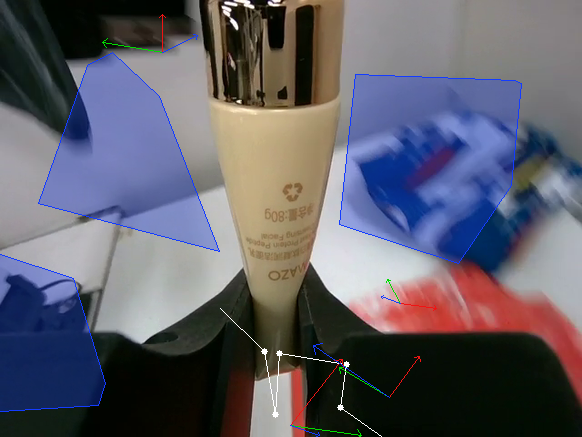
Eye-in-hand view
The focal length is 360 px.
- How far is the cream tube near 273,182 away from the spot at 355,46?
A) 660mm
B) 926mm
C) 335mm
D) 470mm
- A) 660mm
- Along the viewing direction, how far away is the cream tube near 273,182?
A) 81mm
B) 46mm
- A) 81mm
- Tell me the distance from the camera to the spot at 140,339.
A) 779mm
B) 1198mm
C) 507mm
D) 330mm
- C) 507mm
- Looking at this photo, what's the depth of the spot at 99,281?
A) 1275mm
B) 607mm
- B) 607mm
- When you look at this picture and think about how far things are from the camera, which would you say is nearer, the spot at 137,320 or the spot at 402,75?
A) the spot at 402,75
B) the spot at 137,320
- B) the spot at 137,320
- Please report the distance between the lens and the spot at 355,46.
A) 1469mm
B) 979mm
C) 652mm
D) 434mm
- C) 652mm
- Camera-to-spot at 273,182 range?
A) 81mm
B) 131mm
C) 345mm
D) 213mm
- A) 81mm
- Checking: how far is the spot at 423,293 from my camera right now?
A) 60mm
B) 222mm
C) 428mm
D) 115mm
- C) 428mm
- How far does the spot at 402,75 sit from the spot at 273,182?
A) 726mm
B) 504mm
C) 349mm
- A) 726mm
